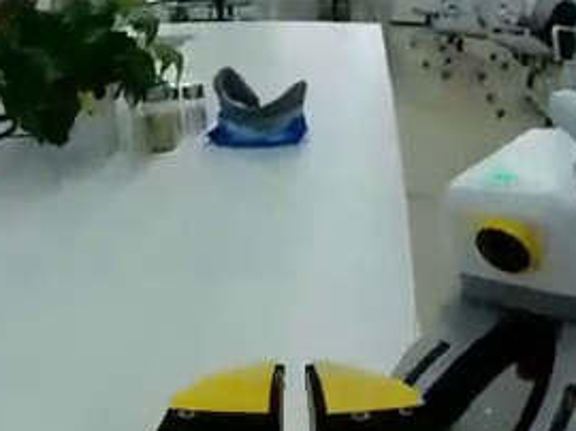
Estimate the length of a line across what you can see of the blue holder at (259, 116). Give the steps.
Real span ≈ 15.5 cm
Opposite edges: (218, 106), (303, 113)
Span in the image = √((303 - 218)² + (113 - 106)²) = 85 px
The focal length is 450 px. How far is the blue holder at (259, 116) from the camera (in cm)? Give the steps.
Distance from the camera = focal length × real span / span in the image = 450 × 15.5 / 85 = 82.1 cm
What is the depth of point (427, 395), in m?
0.168
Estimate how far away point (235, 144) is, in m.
0.806
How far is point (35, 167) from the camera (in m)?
0.755
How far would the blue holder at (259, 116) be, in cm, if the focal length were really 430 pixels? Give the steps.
Distance from the camera = focal length × real span / span in the image = 430 × 15.5 / 85 = 78.4 cm
